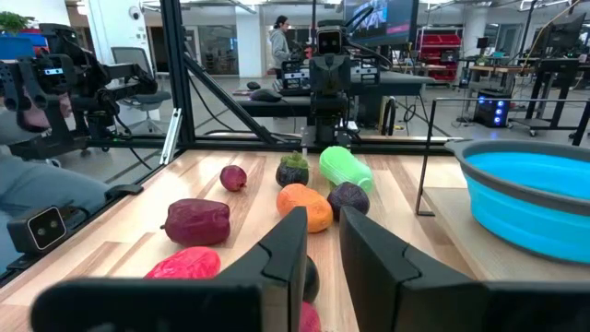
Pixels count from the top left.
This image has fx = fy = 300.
Tell me the distance from the viewpoint to the point at (109, 100). (Unit: millimetres)
Answer: The range from the camera to the point at (109, 100) is 764 mm.
which one is more distant the point at (198, 274) or the point at (454, 52)
Answer: Of the point at (198, 274) and the point at (454, 52), the one sitting further away is the point at (454, 52).
The point at (387, 24) closer than the point at (216, 264)? Answer yes or no.
Answer: No
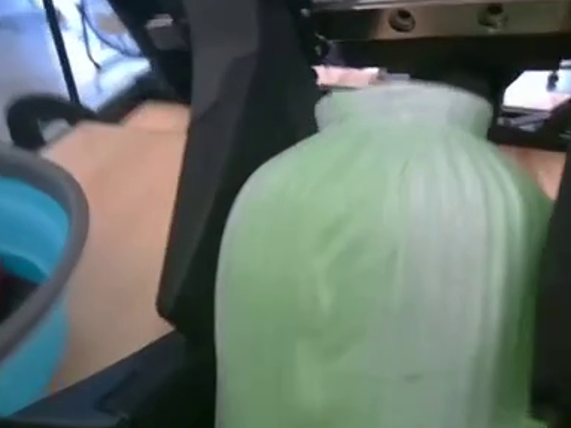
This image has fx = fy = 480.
Tell me the distance from the viewpoint to the point at (412, 202). (Unit: millimetres)
Answer: The range from the camera to the point at (412, 202) is 64 mm.
which one is more distant the point at (494, 205) or the point at (88, 252)
Answer: Of the point at (494, 205) and the point at (88, 252), the one sitting further away is the point at (88, 252).
The point at (331, 197) closer than the point at (11, 8)? Answer yes or no.
Answer: Yes
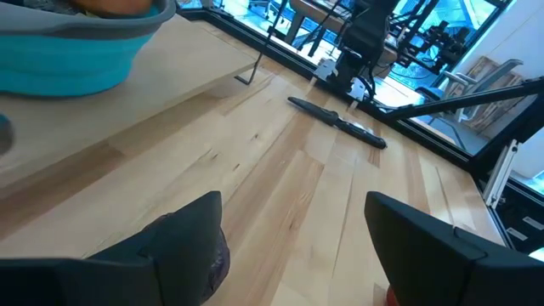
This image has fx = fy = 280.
Tell me the distance from the viewpoint to the point at (64, 58). (Unit: millimetres)
Answer: The range from the camera to the point at (64, 58) is 177 mm.
which one is more distant the point at (252, 200) or the point at (332, 195)
Answer: Of the point at (252, 200) and the point at (332, 195), the one sitting further away is the point at (332, 195).
The point at (108, 81) closer than the point at (359, 203)? Answer yes or no.
Answer: Yes
